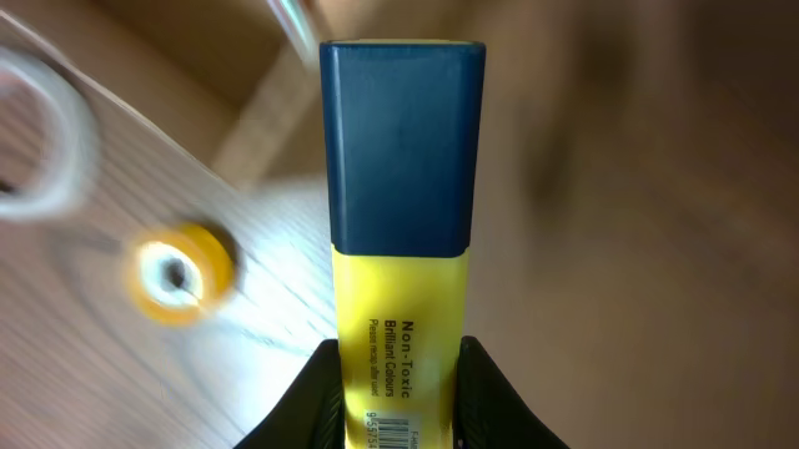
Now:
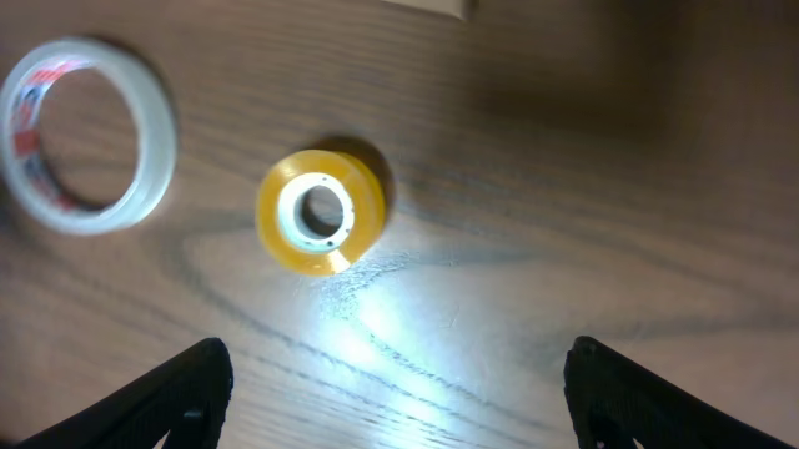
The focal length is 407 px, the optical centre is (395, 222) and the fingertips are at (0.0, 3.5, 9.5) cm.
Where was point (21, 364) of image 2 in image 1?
out of view
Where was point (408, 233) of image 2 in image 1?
[239, 308]
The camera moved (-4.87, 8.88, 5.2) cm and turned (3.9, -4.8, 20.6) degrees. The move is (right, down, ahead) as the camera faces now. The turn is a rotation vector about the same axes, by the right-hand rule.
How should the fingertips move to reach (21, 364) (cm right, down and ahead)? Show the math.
In image 1: out of view, so can't triangulate
Depth by eye ≈ 23.8 cm
Right of the camera ≈ -22.2 cm
Down from the camera ≈ 8.4 cm
From the fingertips = (right, down, depth) − fingertips = (-22.2, 8.4, 23.8) − (0.0, 3.5, 9.5) = (-22.2, 4.9, 14.3) cm
Is that point where the fingertips would close? no
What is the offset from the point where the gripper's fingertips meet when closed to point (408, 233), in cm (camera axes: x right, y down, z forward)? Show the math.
In image 1: (239, 308)
Lens distortion: small
Without the rotation = (239, 308) rotated by (-3.9, 4.8, -20.6) degrees = (318, 378)
Shift in y = 378 − 233 = 145 px
Pixels from centre = 378 − 222 = 156 px
Depth = (focal length × move down − pixels from centre × move ahead) ÷ shift = (407 × 8.88 − 156 × 5.2) ÷ 145 = (3614.16 − 811.2) ÷ 145 = 2802.96 ÷ 145 = 19.3 cm
Right of the camera = (x − centre x) × depth ÷ focal length = (408 − 395) × 19.3 ÷ 407 = 0.6 cm
Down from the camera = (y − centre y) × depth ÷ focal length = (233 − 222) × 19.3 ÷ 407 = 0.5 cm
From the fingertips = (right, down, depth) − fingertips = (0.6, 0.5, 19.3) − (0.0, 3.5, 9.5) = (0.6, -3.0, 9.8) cm
Is that point where the fingertips would close? no
